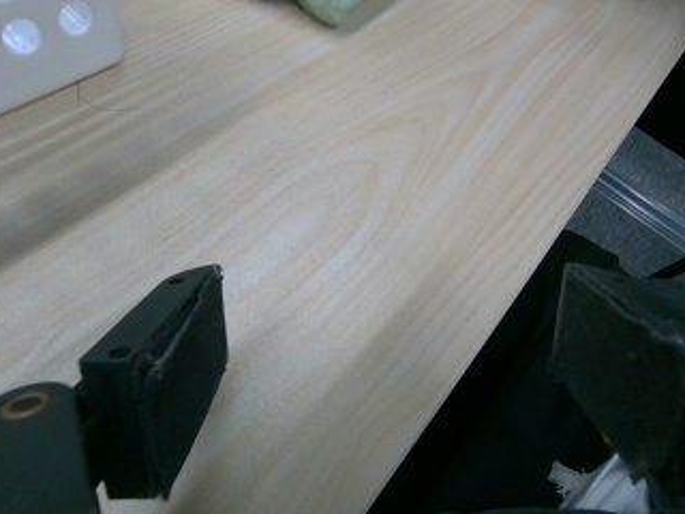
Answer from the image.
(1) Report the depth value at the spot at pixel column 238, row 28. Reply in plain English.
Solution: Roughly 17.7 centimetres from the viewpoint.
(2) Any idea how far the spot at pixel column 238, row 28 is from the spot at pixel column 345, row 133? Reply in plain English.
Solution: Around 6.2 centimetres, point to point.
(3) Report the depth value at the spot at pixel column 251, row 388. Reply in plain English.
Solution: Approximately 11.4 centimetres.
